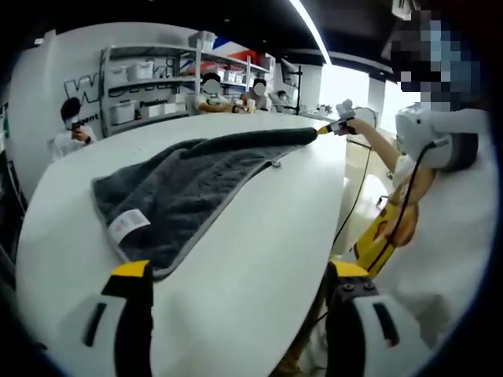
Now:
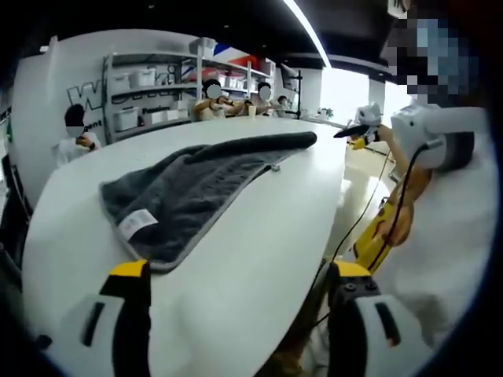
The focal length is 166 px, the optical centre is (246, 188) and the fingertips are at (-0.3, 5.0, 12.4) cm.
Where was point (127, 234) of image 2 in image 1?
[117, 237]
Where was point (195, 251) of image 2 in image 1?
[191, 254]
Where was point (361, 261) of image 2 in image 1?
[362, 262]
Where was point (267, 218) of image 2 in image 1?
[268, 218]
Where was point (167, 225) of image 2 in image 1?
[160, 226]
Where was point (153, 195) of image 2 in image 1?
[146, 193]
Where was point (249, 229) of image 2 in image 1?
[249, 231]
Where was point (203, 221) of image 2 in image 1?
[200, 222]
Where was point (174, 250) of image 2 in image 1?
[169, 255]
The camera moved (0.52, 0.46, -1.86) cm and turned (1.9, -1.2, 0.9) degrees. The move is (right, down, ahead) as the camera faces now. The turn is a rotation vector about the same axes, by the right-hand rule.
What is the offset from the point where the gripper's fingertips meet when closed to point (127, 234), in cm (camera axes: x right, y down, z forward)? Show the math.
Match in image 1: (117, 237)
Lens distortion: too large to triangulate
Estimated depth ≈ 15.2 cm
Right of the camera ≈ -14.0 cm
Down from the camera ≈ 5.4 cm
Offset = (right, down, depth) - fingertips = (-14.0, 5.4, 15.2) - (-0.3, 5.0, 12.4) = (-13.7, 0.4, 2.8) cm
Between the fingers? no
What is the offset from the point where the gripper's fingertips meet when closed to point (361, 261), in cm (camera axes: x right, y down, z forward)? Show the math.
Match in image 1: (362, 262)
Lens distortion: too large to triangulate
Estimated depth ≈ 23.0 cm
Right of the camera ≈ 21.4 cm
Down from the camera ≈ 13.7 cm
Offset = (right, down, depth) - fingertips = (21.4, 13.7, 23.0) - (-0.3, 5.0, 12.4) = (21.7, 8.7, 10.6) cm
Between the fingers? no
